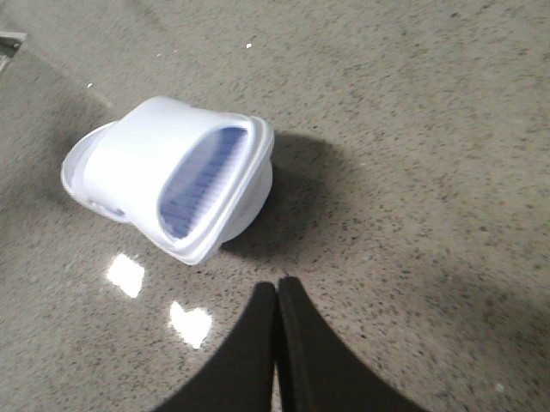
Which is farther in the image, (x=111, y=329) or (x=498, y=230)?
(x=111, y=329)

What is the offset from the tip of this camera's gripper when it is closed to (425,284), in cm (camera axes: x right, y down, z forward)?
(8.0, 1.6, 11.5)

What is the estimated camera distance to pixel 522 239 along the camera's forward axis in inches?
8.53

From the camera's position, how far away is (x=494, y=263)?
21.9cm

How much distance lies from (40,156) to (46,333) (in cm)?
24.4

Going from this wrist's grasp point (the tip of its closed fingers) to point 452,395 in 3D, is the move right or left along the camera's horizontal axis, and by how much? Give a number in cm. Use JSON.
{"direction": "right", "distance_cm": 8.3}

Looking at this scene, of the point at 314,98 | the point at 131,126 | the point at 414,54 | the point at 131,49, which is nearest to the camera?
the point at 131,126

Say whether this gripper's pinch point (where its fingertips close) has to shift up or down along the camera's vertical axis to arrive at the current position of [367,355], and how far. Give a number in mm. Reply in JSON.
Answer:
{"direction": "down", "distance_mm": 56}

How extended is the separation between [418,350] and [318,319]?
0.510 ft

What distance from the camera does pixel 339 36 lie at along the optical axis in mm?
344

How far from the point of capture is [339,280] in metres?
0.26

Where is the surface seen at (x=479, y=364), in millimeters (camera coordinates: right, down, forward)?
(97, 81, 205)

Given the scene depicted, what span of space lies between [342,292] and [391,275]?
0.103 ft

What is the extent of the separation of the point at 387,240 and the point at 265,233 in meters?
0.09

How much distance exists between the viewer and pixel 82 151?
14.91 inches

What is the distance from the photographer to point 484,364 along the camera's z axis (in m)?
0.20

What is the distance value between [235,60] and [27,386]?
1.139ft

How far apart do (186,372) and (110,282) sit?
123mm

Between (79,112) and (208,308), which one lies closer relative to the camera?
(208,308)

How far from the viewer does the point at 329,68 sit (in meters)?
0.34

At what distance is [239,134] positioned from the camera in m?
0.25

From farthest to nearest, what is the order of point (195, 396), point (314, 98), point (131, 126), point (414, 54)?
point (314, 98) → point (414, 54) → point (131, 126) → point (195, 396)

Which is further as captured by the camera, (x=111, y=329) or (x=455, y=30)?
(x=111, y=329)

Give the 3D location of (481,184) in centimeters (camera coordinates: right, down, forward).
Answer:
(11.4, -0.7, 23.8)

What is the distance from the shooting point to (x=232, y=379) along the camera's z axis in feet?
0.23

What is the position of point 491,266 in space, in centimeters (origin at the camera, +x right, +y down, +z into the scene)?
(11.0, 3.6, 21.9)

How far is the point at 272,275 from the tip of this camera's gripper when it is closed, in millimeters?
169
